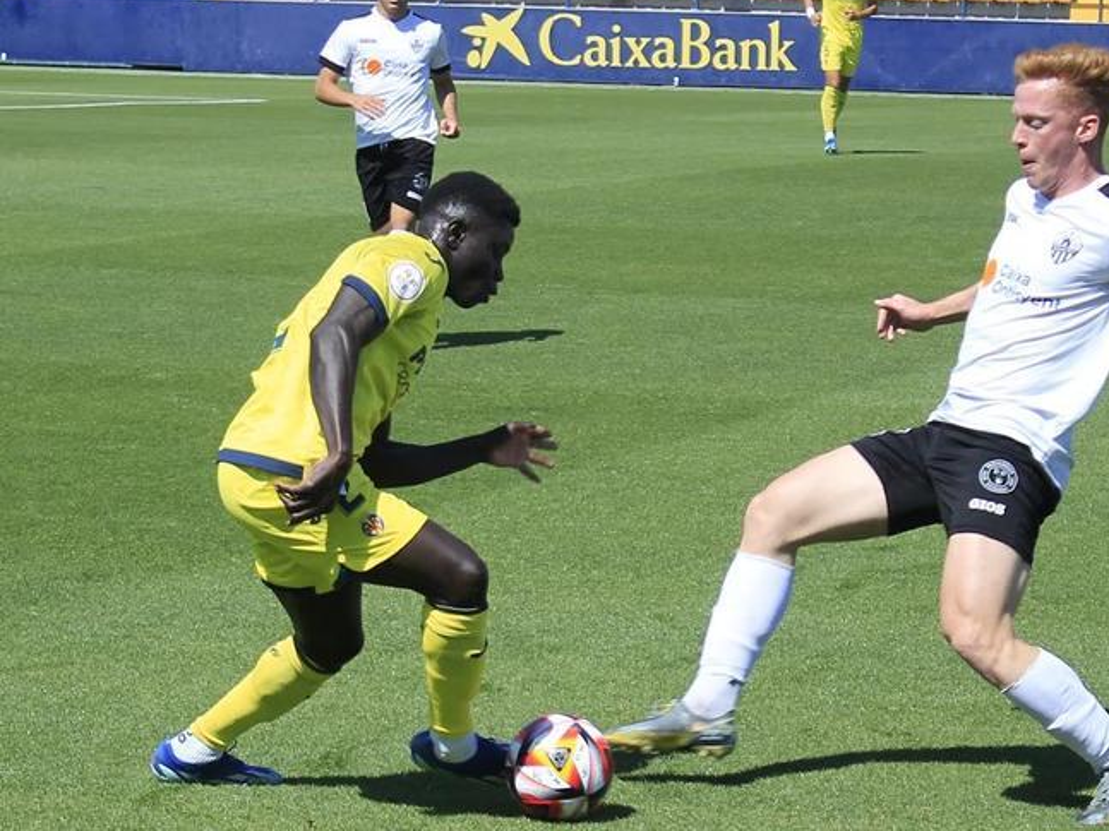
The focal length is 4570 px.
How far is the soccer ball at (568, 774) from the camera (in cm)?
1122.7
